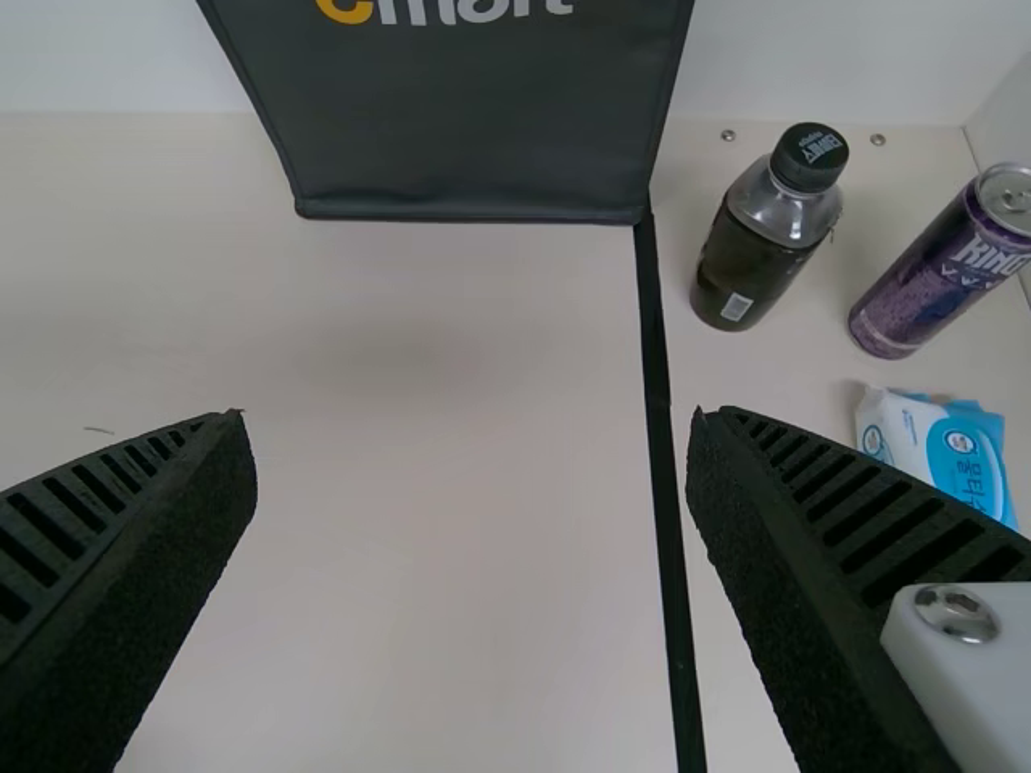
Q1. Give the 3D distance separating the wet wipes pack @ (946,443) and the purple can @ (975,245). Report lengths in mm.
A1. 127

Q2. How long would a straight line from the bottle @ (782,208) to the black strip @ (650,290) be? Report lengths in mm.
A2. 146

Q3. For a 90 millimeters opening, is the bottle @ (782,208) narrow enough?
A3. Yep

